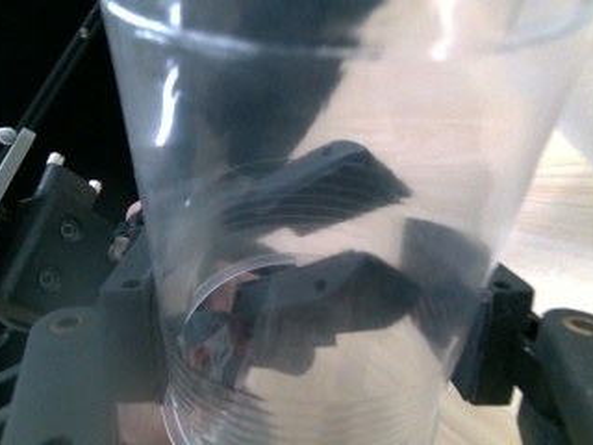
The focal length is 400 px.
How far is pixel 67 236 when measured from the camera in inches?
5.85

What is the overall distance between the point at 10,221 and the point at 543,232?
241 millimetres

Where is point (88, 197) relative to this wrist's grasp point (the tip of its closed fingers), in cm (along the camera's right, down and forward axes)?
(-9.1, -1.8, 5.8)

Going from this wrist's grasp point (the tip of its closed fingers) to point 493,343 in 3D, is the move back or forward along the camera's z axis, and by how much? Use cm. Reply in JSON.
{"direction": "back", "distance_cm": 3.5}

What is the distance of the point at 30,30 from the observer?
892 millimetres

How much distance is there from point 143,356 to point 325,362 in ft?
0.11

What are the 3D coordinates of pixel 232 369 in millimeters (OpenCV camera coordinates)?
(-11, 25, 68)

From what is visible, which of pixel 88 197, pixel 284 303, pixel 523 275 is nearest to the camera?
pixel 284 303

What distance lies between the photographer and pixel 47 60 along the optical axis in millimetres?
916

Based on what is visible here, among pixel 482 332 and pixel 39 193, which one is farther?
pixel 39 193

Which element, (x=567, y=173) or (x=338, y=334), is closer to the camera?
(x=338, y=334)

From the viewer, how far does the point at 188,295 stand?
0.216 ft

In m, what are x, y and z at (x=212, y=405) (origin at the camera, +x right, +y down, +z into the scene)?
(-0.015, 0.033, 0.071)

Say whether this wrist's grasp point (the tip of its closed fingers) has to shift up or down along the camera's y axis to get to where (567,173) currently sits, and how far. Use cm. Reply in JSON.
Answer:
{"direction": "up", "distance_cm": 3.2}

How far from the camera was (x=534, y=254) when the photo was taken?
0.21 metres

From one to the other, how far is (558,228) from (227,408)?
197 millimetres

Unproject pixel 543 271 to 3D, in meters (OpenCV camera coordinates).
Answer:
(0.117, 0.023, 0.202)

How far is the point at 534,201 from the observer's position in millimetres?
225

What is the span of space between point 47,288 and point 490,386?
140mm

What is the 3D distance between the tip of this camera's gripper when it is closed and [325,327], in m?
0.05

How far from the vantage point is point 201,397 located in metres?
0.07

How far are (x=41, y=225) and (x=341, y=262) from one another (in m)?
0.13

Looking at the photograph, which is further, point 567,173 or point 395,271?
point 567,173

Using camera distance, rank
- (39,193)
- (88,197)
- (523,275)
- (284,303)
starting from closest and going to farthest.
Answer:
(284,303), (39,193), (88,197), (523,275)

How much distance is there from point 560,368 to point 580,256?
155mm

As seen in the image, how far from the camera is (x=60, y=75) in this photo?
929mm

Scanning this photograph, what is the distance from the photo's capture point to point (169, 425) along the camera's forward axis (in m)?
0.08
